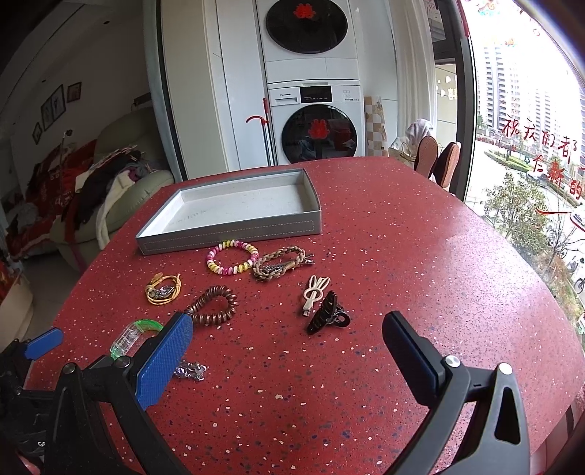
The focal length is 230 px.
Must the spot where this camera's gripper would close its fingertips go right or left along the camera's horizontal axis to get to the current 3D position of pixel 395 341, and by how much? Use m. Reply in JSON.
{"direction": "right", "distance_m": 0.049}

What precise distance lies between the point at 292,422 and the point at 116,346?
0.608ft

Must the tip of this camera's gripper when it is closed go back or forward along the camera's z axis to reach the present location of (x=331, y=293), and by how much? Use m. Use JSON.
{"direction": "forward", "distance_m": 0.050}

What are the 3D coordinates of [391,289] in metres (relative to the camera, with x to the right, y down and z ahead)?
(0.111, 0.042, 0.216)

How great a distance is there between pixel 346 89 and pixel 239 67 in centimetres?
69.5

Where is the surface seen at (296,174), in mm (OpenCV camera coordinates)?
(21, -162, 464)

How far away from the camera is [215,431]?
120mm

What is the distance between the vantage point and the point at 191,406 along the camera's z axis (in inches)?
5.37

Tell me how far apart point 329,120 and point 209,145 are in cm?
75.3

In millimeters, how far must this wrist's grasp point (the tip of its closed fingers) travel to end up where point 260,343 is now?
77

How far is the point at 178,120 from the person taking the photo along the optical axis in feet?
3.254

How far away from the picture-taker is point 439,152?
32.41 inches

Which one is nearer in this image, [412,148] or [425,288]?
[425,288]

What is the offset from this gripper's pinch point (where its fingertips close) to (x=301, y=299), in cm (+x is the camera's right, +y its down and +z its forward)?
(1.4, 1.4, 9.3)

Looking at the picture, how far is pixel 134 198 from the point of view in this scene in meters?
0.916

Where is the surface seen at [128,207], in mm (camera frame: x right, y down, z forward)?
(-796, -210, 914)

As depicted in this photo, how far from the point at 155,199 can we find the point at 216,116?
70.5 cm

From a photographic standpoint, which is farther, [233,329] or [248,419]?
[233,329]

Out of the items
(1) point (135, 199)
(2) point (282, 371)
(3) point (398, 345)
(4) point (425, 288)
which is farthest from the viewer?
(1) point (135, 199)

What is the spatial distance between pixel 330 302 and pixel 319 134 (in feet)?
4.523

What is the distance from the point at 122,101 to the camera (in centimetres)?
143.0

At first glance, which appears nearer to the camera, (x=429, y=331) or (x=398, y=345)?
(x=398, y=345)

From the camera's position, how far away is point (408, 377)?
72 mm

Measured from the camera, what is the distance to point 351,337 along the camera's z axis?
18.0 centimetres

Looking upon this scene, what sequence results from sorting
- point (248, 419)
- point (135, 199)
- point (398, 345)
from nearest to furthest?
point (398, 345) < point (248, 419) < point (135, 199)

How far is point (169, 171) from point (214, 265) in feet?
4.139

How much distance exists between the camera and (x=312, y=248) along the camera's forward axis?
0.288 meters
